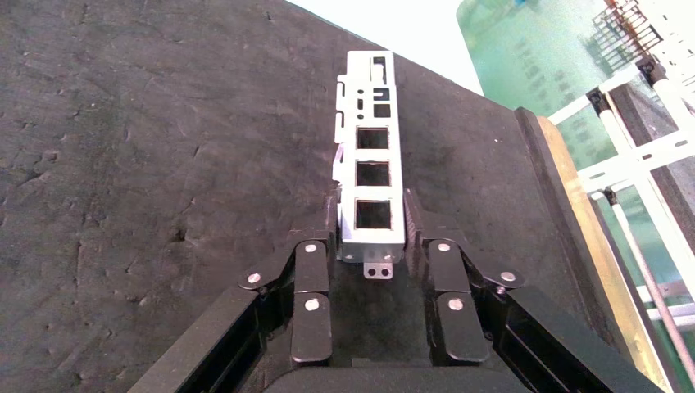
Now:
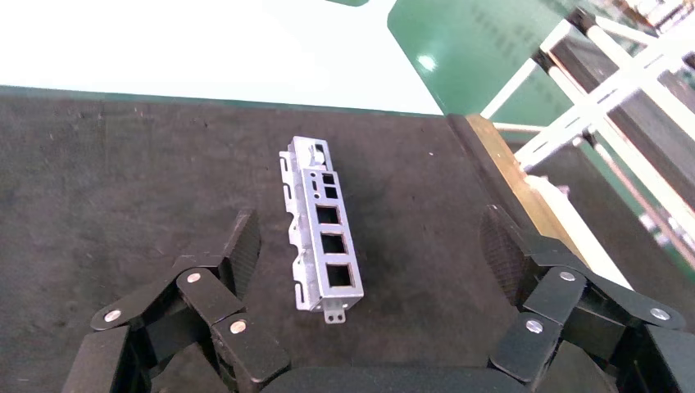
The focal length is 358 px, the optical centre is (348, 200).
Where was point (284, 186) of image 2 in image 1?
[338, 113]
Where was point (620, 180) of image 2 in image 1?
[628, 247]
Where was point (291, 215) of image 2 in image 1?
[338, 146]
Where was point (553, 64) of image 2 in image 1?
[607, 107]
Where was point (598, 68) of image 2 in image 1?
[652, 125]
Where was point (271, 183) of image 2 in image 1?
[326, 107]
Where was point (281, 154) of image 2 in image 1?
[341, 78]
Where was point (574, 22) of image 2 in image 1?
[644, 70]
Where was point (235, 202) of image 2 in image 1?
[283, 112]
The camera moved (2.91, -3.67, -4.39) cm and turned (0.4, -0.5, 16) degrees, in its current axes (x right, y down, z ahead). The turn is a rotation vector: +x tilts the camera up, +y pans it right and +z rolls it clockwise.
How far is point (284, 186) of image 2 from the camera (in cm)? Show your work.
In image 1: (338, 113)
Lens distortion: small
Without the rotation = (338, 113) rotated by (-0.4, 0.5, -16) degrees = (318, 121)
Disparity in y = 121 − 186 = -65 px
Pixels from centre = 121 − 200 = -79 px
Depth = (focal length × move down − pixels from centre × move ahead) / disparity = (358 × (-3.67) − (-79) × (-4.39)) / (-65) = (-1313.86 − 346.81) / (-65) = -1660.67 / (-65) = 25.5 cm
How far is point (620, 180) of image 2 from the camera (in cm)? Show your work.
In image 1: (628, 247)
Lens distortion: small
Without the rotation = (628, 247) rotated by (-0.4, 0.5, -16) degrees = (636, 170)
Disparity in x = 636 − 620 = 16 px
Pixels from centre = 636 − 348 = 288 px
Depth = (focal length × move right − pixels from centre × move ahead) / disparity = (358 × 2.91 − 288 × (-4.39)) / 16 = (1041.78 − (-1264.32)) / 16 = 2306.1 / 16 = 144.1 cm
